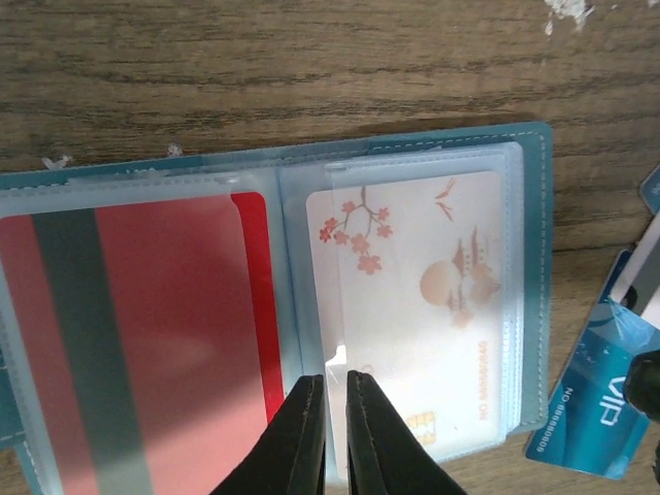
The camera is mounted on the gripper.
Q1. Guess how far the surface at (x=87, y=448) is from the lens. Tell me briefly.
A1. Around 9.3 centimeters.

Q2. In terms of distance to the camera, which is greater: the surface at (x=149, y=92) or the surface at (x=559, y=248)? Tell me briefly.
A2. The surface at (x=559, y=248).

Q3. What's the distance from my viewpoint to the surface at (x=176, y=160)? Tell me briefly.
A3. The depth is 10.2 centimeters.

Q4. distance camera the surface at (x=480, y=335)
Tell me briefly.
A4. Maybe 12.0 centimeters.

